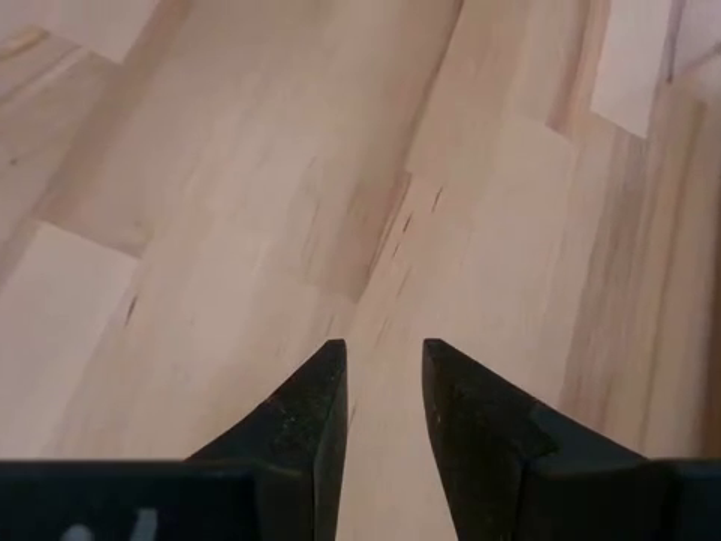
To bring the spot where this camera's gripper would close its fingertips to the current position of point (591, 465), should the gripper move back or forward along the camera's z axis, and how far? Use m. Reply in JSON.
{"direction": "back", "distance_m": 0.053}

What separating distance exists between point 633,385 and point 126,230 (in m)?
0.252

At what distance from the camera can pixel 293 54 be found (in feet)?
0.776

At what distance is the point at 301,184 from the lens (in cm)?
22.3

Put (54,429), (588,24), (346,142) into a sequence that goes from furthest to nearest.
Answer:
(588,24)
(346,142)
(54,429)

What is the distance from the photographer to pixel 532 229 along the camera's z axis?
253 millimetres

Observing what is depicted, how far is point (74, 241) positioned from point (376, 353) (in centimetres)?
13.3

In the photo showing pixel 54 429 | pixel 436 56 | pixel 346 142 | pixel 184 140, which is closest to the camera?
pixel 54 429

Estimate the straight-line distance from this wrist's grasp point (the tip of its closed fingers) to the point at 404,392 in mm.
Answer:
113

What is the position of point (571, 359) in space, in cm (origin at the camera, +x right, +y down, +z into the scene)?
(10.4, 4.4, 24.3)

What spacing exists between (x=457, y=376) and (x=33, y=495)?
65 mm

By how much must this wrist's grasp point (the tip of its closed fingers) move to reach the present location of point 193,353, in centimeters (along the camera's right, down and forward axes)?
(-7.5, 1.5, 8.5)

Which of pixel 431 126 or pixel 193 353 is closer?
pixel 193 353

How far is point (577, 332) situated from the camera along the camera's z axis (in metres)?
0.247

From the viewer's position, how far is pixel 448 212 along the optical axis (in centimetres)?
24.1

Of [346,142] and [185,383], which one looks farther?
[346,142]

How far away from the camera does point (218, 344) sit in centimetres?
19.8

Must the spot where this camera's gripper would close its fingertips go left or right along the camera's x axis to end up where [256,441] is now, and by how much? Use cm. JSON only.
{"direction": "left", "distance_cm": 2.0}

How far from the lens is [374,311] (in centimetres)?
22.0

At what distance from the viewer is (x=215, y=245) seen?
20.6 cm

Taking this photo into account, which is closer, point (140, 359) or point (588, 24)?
point (140, 359)

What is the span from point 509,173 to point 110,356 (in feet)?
0.682

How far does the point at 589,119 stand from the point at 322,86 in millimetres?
157

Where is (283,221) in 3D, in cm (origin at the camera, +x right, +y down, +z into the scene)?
(-3.5, -2.2, 21.7)

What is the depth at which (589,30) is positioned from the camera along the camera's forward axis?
298 millimetres

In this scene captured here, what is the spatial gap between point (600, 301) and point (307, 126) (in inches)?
6.84

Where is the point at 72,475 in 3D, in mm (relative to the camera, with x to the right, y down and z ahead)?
(-21, 15, 34)
